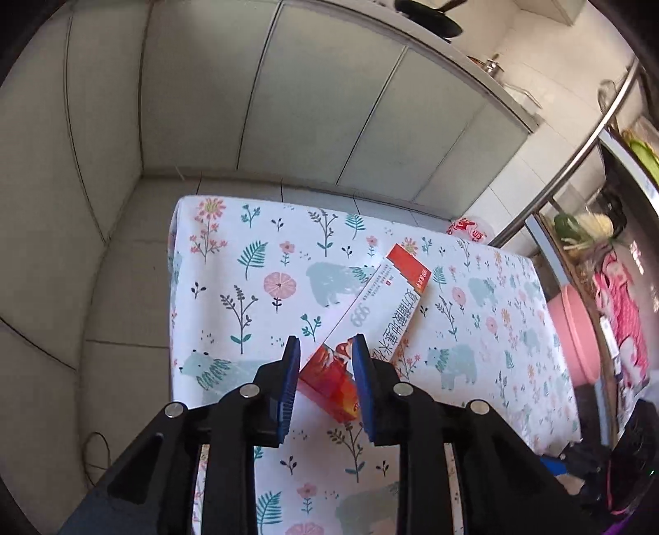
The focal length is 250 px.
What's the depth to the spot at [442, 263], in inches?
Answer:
9.9 in
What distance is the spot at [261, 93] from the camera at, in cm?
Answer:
59.7 cm
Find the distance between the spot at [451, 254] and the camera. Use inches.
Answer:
10.3 in
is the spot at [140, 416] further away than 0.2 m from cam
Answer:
Yep
